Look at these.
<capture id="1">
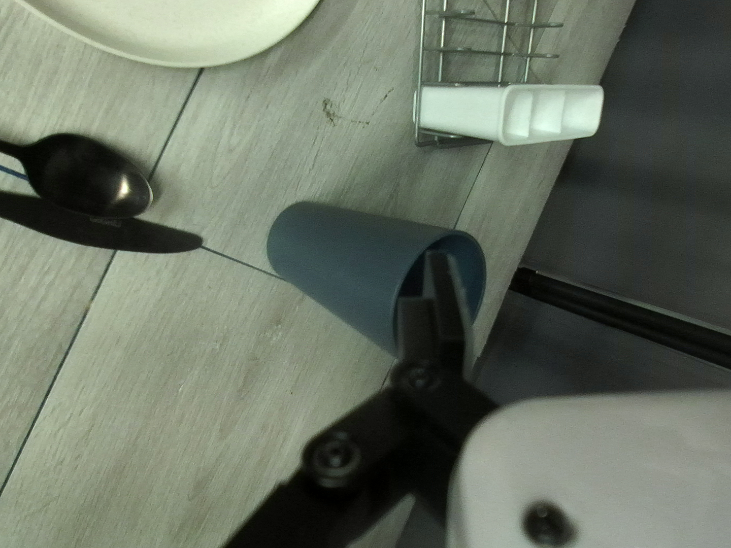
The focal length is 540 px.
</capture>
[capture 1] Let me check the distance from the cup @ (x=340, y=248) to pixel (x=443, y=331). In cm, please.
Around 22.5 centimeters
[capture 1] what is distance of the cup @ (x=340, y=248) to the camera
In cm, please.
Around 33.6 centimeters
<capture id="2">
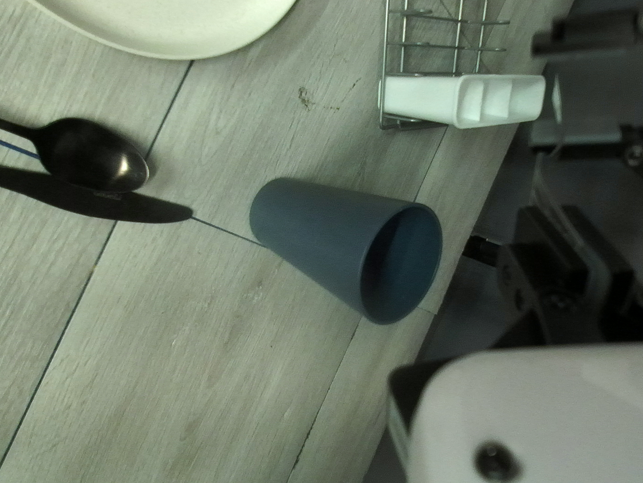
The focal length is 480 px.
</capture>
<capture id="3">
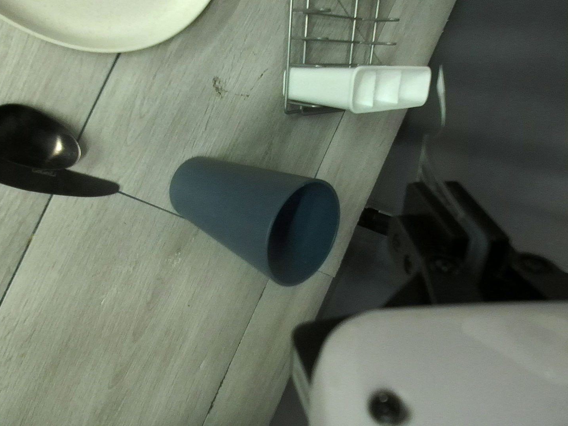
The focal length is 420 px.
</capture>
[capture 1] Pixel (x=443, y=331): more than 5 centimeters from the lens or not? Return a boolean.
True
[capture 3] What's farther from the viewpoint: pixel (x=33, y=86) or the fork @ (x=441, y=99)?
The fork @ (x=441, y=99)
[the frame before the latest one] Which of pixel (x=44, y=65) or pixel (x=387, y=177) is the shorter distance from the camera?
Pixel (x=44, y=65)
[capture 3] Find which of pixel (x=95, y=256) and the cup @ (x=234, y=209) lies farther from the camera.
Pixel (x=95, y=256)
